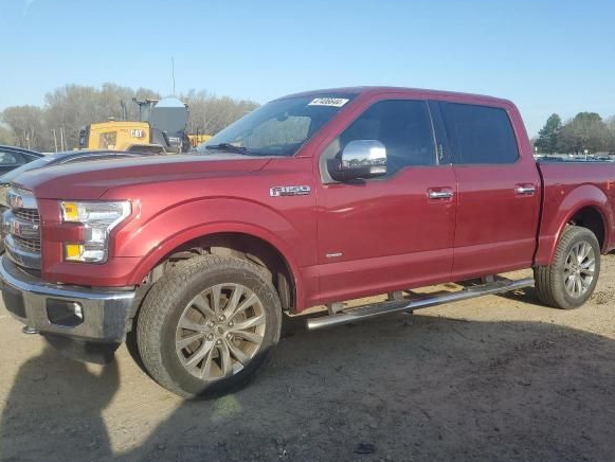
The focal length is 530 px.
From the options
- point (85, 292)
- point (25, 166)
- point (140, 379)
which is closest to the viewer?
point (85, 292)

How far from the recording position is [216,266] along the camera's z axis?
10.7ft

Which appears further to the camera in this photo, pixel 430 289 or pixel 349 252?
pixel 430 289

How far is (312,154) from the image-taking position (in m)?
3.62

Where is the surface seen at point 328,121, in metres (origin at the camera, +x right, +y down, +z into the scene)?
(0.15, -0.78, 3.82)

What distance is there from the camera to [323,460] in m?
2.67

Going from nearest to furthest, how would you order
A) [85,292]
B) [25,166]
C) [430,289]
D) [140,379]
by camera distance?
[85,292] < [140,379] < [430,289] < [25,166]

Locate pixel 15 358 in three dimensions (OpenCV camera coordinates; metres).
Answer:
(-2.19, 0.95, 4.00)

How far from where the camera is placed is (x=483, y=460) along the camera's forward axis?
268cm

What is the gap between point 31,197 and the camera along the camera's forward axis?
3.16m

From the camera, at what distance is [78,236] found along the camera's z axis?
9.63ft

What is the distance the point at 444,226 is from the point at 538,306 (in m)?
2.08

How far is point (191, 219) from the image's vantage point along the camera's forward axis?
10.1ft

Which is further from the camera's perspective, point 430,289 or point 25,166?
point 25,166

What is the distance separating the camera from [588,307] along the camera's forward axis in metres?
5.57

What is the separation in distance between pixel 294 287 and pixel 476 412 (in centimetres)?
137

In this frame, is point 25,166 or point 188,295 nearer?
point 188,295

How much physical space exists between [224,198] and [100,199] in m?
0.70

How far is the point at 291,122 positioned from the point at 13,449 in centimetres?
276

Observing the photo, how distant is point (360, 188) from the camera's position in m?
3.72

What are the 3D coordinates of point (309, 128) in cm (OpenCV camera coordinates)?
(2, -74, 387)

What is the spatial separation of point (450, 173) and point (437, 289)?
222 cm

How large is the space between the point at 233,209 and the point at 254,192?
0.18 meters
